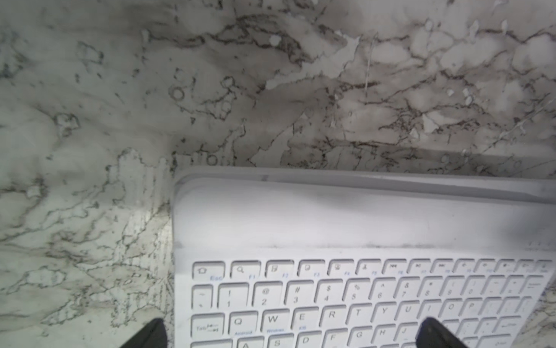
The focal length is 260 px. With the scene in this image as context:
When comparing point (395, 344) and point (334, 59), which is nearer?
point (334, 59)

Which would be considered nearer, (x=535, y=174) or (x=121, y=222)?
(x=121, y=222)

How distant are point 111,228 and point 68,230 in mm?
18

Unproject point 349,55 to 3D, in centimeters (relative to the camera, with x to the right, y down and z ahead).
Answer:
(3.4, -5.2, 12.1)

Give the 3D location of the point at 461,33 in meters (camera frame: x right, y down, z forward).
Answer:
(0.092, -0.066, 0.127)

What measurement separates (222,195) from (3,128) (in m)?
0.090

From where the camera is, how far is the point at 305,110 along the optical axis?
126 millimetres

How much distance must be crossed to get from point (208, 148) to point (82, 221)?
6.7cm

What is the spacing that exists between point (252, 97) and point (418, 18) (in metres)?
0.086

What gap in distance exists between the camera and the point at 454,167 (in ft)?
0.500

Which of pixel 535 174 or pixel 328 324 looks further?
pixel 535 174

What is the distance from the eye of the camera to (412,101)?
13.4cm

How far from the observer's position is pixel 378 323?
0.147 meters

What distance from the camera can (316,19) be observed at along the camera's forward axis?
0.114m

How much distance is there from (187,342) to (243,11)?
0.469 ft

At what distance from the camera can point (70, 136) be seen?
4.39 inches

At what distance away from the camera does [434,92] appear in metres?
0.134

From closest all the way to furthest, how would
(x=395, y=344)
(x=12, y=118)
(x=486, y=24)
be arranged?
(x=12, y=118)
(x=486, y=24)
(x=395, y=344)

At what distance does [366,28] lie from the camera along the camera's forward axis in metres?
0.119

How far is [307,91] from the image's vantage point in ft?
0.404

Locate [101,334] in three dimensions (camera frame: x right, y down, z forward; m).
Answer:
(-0.099, 0.085, 0.144)

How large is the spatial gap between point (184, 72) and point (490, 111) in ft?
0.540

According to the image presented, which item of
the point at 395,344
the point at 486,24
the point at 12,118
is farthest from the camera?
the point at 395,344
